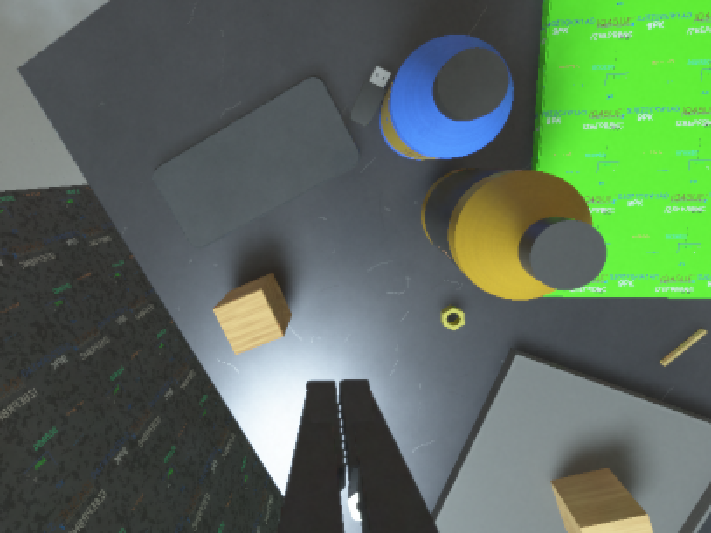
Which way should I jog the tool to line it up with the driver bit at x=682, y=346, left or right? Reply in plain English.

To bring the tool in line with the driver bit at x=682, y=346, nudge it right.

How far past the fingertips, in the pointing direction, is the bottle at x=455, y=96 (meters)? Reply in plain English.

In the gripper's forward direction, the gap from the tips to the bottle at x=455, y=96 measures 0.092 m.

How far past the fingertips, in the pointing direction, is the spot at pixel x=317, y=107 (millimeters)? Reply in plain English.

Counting only the direction the gripper points, the spot at pixel x=317, y=107 is ahead of the jaw tips by 222 mm.

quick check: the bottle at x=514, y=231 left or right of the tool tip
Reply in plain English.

In this image, the bottle at x=514, y=231 sits on the gripper's right.

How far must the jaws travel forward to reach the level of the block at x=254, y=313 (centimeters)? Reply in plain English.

The fingertips would draw even with the block at x=254, y=313 after a forward move of 15.1 cm.

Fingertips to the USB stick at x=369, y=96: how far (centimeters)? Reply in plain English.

The straight-line distance between the gripper tips and the USB stick at x=369, y=96 is 23.2 cm.

